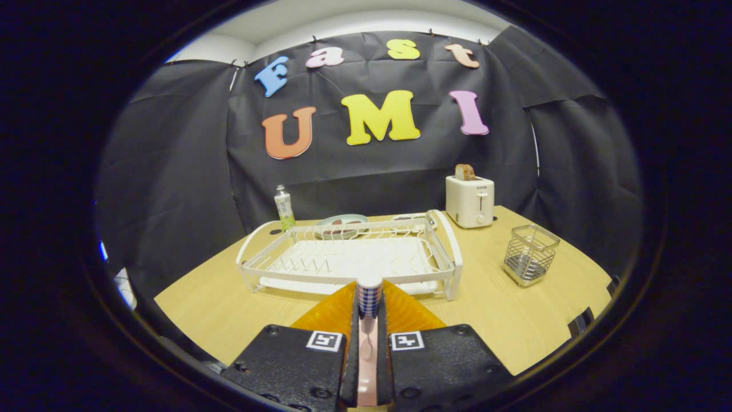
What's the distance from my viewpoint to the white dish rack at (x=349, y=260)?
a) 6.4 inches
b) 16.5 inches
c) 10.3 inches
b
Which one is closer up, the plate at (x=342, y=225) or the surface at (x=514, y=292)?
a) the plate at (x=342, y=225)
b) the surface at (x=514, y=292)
b
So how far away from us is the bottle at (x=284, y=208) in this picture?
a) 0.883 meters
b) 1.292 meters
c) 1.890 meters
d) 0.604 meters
d
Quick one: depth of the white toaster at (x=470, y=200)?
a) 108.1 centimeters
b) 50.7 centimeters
b
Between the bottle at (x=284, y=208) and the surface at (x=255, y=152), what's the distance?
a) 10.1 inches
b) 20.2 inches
b
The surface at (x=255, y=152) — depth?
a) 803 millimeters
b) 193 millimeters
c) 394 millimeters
a
